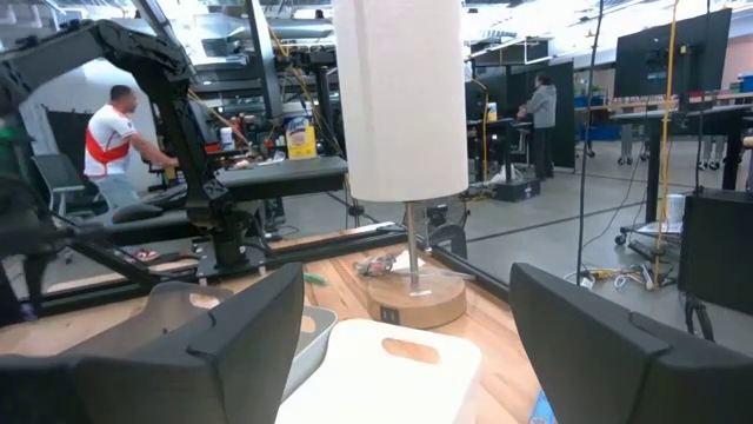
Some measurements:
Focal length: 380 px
Along the tool axis, the paper-towel roll @ (398, 34) sits beyond the tool tip by 33.1 centimetres.
In the end effector frame, the vertical misalignment between the approach axis and the paper-towel roll @ (398, 34) is 9.2 centimetres up.
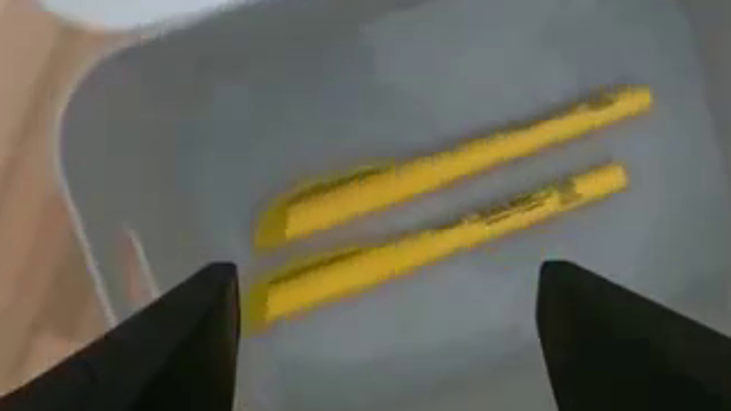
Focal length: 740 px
Along the tool axis, the yellow marker @ (325, 203) sits beyond the tool tip by 12.4 centimetres.
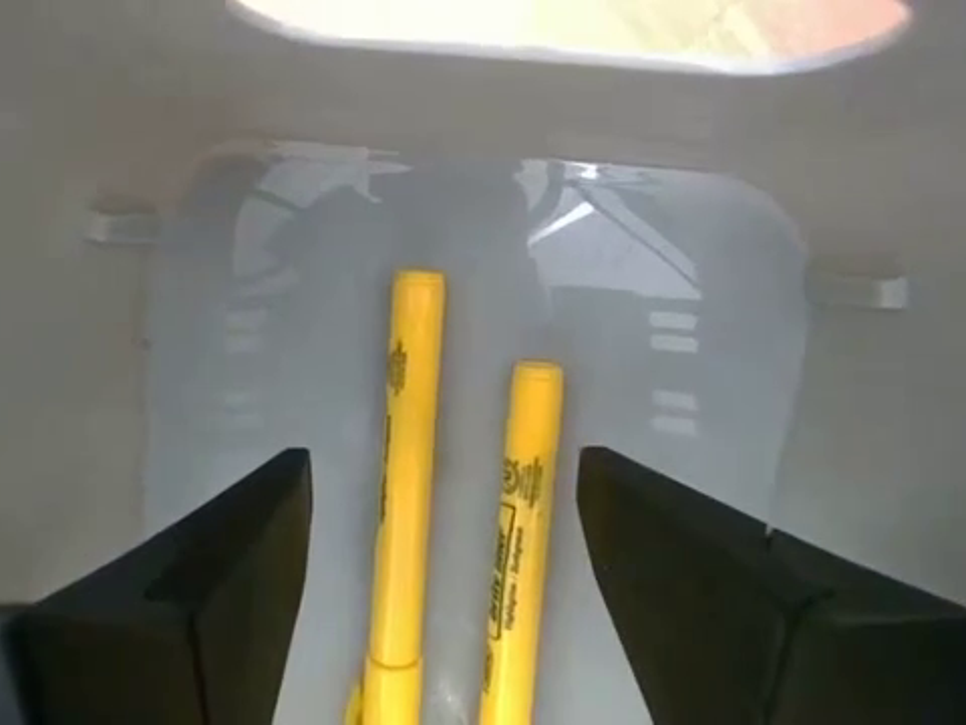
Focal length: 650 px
Along the tool axis, the yellow marker @ (536, 375) sits beyond the tool tip by 1.1 centimetres.
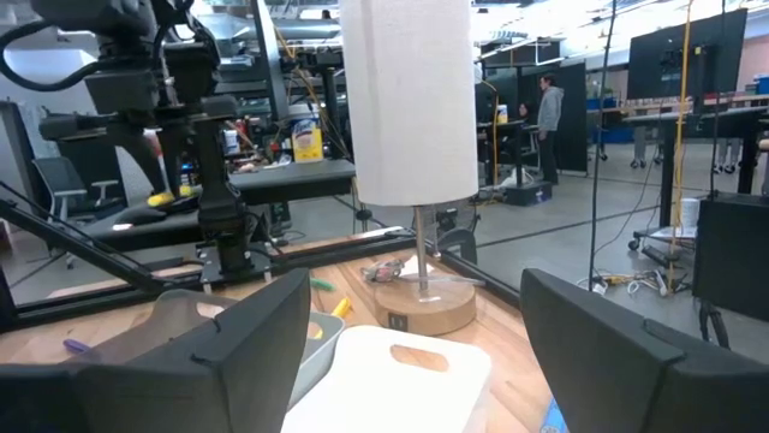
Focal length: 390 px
Along the tool axis, the paper-towel roll @ (410, 73) sits beyond the tool tip by 32.7 centimetres.
